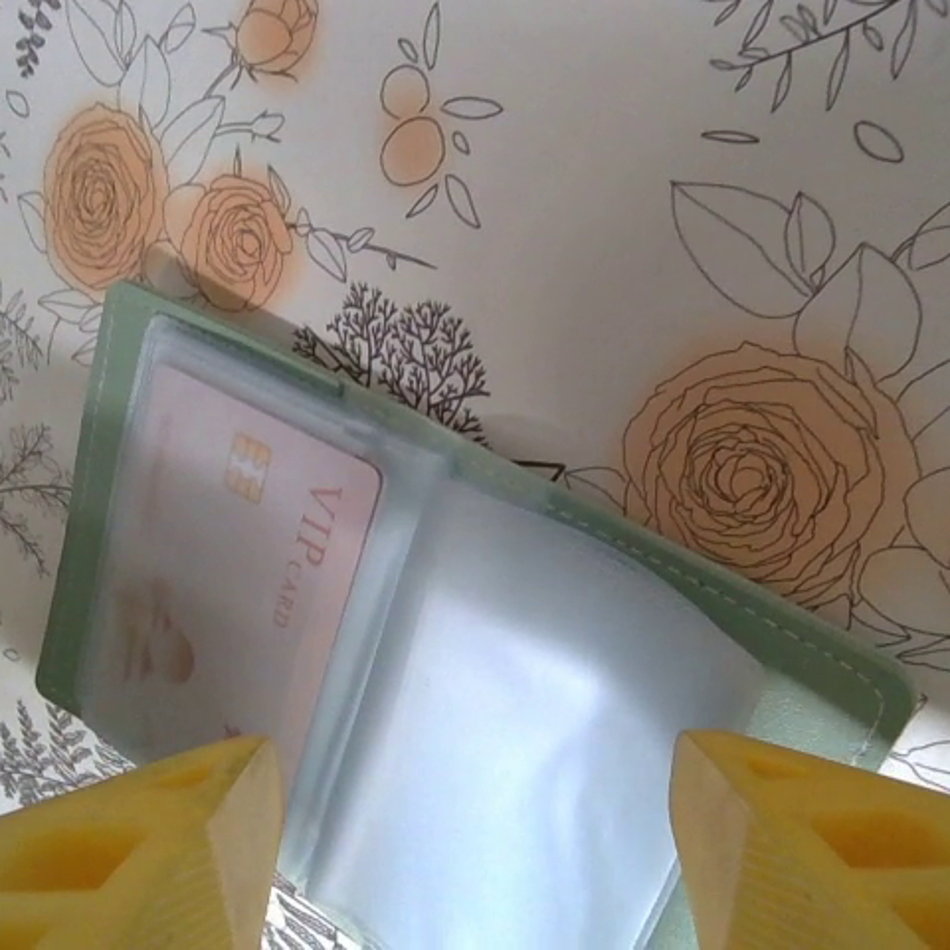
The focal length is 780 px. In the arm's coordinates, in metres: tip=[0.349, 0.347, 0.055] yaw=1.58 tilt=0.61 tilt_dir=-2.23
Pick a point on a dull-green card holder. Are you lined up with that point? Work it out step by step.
Dull-green card holder: pixel (838, 701)
Where the gripper would land if it went straight down: (561, 695)
Gap right in the picture ≈ 0.038 m
Gap up in the picture ≈ 0.003 m
Picture right, in the arm's axes = (cos(yaw), sin(yaw)) = (cos(1.58), sin(1.58)) = (-0.009, 1.000)
Picture up, in the arm's axes = (-sin(yaw), cos(yaw)) = (-1.000, -0.009)
Move = gap right * picture right + gap up * picture up = 0.038 * (-0.009, 1.000) + 0.003 * (-1.000, -0.009) = (-0.003, 0.038) m
Target = tip + move = (0.349, 0.347) + (-0.003, 0.038) = (0.346, 0.385) m
Length of the move = sqrt((-0.003)^2 + 0.038^2) = 0.038 m
Lined up (within 0.02 m)? 0.038 >= 0.02, so no
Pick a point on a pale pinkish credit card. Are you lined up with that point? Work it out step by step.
Pale pinkish credit card: pixel (244, 515)
Where the gripper would land if it went straight down: (561, 695)
Gap right in the picture ≈ -0.062 m
Gap up in the picture ≈ 0.025 m
Picture right, in the arm's axes = (cos(yaw), sin(yaw)) = (cos(1.58), sin(1.58)) = (-0.009, 1.000)
Picture up, in the arm's axes = (-sin(yaw), cos(yaw)) = (-1.000, -0.009)
Move = gap right * picture right + gap up * picture up = -0.062 * (-0.009, 1.000) + 0.025 * (-1.000, -0.009) = (-0.024, -0.062) m
Target = tip + move = (0.349, 0.347) + (-0.024, -0.062) = (0.325, 0.285) m
Length of the move = sqrt((-0.024)^2 + (-0.062)^2) = 0.066 m
Lined up (within 0.02 m)? 0.066 >= 0.02, so no
